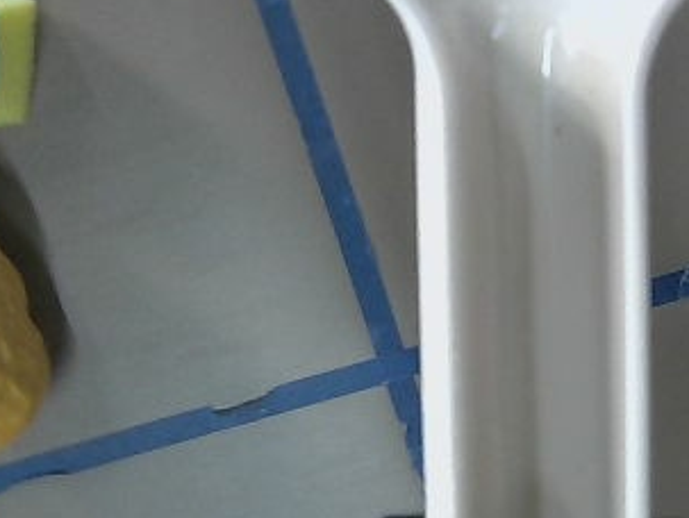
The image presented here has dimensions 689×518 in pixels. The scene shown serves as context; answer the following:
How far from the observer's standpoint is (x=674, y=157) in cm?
32.5

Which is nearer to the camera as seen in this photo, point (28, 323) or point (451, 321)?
point (451, 321)

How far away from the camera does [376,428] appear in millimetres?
346

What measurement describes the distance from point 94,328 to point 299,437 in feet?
0.244

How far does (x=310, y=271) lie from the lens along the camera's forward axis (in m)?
0.339

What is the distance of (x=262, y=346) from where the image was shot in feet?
1.130

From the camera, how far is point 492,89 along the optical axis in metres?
0.144

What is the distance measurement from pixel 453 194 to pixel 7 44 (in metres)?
0.225

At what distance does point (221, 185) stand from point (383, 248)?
54mm

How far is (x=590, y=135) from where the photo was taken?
0.141m

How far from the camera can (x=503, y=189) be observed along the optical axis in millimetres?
144

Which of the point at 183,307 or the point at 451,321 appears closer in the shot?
the point at 451,321

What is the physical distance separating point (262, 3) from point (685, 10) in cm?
12.8

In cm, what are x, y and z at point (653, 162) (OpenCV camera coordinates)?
(9.7, -3.1, 32.5)

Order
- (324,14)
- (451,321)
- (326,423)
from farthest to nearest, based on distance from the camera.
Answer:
(326,423)
(324,14)
(451,321)

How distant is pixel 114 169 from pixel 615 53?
22.5 cm

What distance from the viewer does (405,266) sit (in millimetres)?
337

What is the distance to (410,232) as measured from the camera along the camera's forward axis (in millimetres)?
335

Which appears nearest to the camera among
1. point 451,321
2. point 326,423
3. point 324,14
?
point 451,321

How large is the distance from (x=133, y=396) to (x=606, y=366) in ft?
0.775

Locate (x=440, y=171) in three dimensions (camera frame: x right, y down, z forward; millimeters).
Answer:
(13, -11, 139)

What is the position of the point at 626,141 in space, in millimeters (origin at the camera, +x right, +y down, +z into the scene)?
(37, -16, 138)
